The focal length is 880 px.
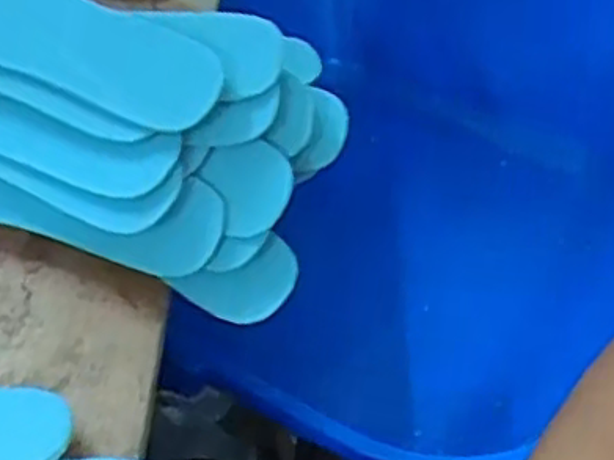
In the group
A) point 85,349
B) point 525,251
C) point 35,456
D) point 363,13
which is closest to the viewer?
point 35,456

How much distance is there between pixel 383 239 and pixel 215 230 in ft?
2.221

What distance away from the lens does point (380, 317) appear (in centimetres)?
119.6

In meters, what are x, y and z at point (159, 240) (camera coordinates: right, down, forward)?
(-0.072, 0.005, 0.438)

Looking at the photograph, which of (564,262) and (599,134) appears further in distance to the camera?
(564,262)

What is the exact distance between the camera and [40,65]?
43.4 centimetres

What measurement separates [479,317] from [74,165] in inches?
34.87

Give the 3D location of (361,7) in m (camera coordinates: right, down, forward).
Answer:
(0.064, -0.257, 1.006)

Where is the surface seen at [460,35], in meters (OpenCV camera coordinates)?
(0.181, -0.229, 1.021)

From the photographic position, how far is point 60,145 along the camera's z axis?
1.430 feet

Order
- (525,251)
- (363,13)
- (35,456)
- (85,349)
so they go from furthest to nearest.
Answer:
(525,251)
(363,13)
(85,349)
(35,456)

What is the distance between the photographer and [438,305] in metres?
1.201

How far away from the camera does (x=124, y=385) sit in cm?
40.7

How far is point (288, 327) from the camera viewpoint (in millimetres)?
1187

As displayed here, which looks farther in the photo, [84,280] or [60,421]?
[84,280]

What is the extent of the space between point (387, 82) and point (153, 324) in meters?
0.626

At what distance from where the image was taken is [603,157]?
1.074 meters

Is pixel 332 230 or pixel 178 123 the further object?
pixel 332 230

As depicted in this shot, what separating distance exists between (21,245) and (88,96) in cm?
9.0

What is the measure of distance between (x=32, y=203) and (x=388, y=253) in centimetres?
72.1

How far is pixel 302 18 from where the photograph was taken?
1.049 meters

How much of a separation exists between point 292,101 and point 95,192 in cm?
10.8

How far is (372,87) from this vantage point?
98.3 centimetres
